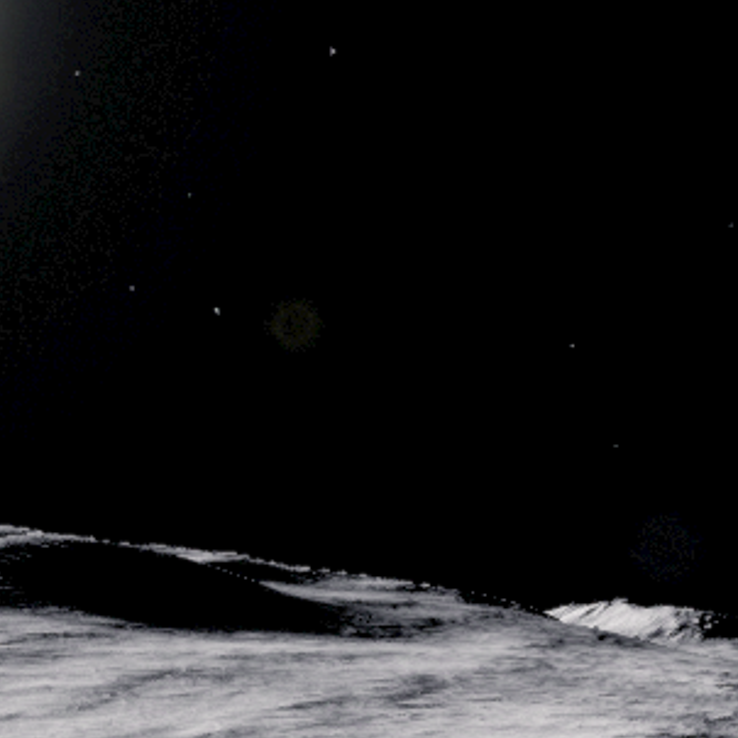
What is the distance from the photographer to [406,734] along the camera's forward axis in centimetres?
3651

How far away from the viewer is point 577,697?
2061 inches

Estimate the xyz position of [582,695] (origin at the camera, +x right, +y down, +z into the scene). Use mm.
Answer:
(15769, 24163, 53674)

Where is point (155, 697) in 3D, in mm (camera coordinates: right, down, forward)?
(-12309, 19967, 46717)

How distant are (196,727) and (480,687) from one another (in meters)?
23.7

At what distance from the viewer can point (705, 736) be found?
39.9 meters

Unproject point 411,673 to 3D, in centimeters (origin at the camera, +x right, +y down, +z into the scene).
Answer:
(374, 2467, 6022)

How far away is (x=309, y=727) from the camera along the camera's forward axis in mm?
38220

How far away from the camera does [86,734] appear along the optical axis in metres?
37.0

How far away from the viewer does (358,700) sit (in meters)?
47.1

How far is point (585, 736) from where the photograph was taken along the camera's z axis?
37704 millimetres

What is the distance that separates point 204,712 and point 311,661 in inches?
923

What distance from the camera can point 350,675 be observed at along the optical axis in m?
57.3

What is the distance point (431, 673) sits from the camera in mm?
60890
